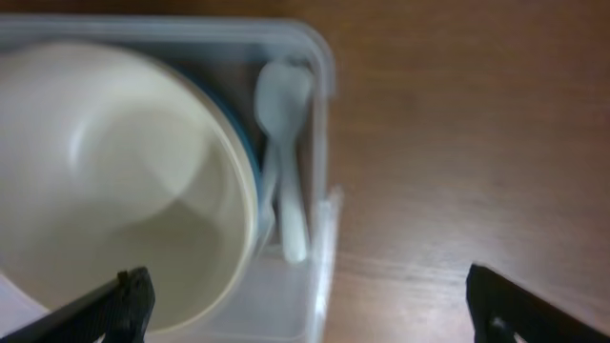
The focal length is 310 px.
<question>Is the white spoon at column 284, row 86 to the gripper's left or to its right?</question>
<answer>Left.</answer>
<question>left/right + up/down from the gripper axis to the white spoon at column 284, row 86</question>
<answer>Left by 1.3 cm, up by 3.4 cm.</answer>
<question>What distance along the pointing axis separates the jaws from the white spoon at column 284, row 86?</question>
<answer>Around 15.2 cm.</answer>
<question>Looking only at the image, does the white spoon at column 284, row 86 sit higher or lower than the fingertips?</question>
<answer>Higher.</answer>
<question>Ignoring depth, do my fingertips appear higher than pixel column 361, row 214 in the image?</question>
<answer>No.</answer>
